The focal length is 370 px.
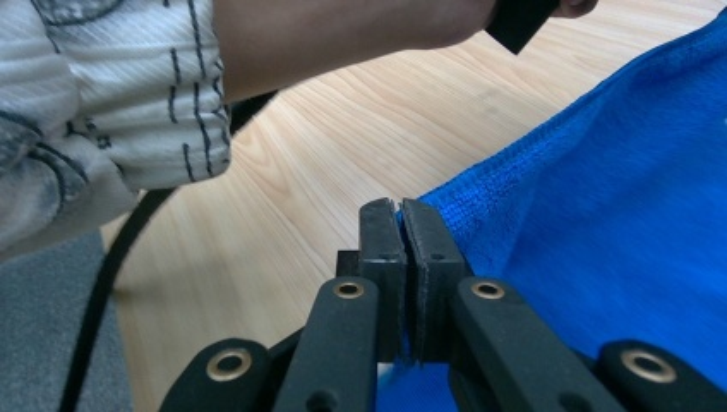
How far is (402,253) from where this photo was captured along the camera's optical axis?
7.9 centimetres

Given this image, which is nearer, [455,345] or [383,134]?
[455,345]

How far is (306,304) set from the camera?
0.207 m

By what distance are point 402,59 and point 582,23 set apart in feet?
0.624

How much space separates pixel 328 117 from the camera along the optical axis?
1.090 feet

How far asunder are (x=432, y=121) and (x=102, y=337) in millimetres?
270

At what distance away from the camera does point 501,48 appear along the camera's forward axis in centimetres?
37.1

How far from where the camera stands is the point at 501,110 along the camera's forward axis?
0.989 ft

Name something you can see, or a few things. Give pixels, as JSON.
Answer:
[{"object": "patterned sleeve", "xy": [93, 95]}]

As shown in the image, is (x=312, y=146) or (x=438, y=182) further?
(x=312, y=146)

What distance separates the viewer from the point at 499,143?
274mm

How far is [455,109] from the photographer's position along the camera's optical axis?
0.313 meters

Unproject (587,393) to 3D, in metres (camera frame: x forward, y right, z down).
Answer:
(0.047, 0.028, 0.024)

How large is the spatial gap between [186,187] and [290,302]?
0.483 feet

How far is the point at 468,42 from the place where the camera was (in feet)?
1.282

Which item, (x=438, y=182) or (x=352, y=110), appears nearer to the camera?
(x=438, y=182)

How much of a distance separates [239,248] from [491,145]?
19.3 centimetres

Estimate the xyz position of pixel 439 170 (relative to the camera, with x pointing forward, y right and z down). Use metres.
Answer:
(0.264, 0.055, -0.025)
